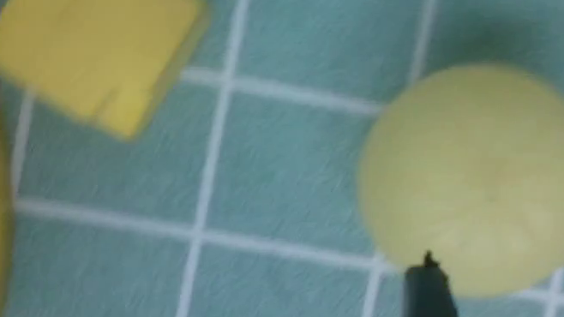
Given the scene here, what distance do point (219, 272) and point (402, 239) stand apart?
56 mm

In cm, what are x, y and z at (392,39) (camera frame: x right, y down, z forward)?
(2.9, -3.2, 20.5)

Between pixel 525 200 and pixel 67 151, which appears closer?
pixel 525 200

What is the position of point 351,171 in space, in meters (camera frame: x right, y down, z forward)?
(0.018, 0.004, 0.207)

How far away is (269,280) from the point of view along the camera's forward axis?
0.208 m

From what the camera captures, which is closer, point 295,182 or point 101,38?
point 101,38

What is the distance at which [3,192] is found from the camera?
0.648 feet

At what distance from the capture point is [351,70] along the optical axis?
20.6 centimetres

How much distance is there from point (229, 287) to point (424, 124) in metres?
0.072

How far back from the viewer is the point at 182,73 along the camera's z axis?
0.674 feet

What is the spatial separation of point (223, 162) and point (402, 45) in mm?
57

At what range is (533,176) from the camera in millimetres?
169

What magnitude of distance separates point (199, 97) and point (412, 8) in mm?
61

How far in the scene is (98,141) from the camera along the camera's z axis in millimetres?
207

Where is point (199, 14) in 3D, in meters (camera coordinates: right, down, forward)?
(-0.018, -0.032, 0.172)

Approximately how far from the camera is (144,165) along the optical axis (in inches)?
8.15

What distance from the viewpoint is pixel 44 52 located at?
0.558ft

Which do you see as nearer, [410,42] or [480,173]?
[480,173]

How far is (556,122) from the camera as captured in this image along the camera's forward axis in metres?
0.172

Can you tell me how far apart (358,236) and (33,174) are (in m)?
0.088

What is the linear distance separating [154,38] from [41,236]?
0.230 ft
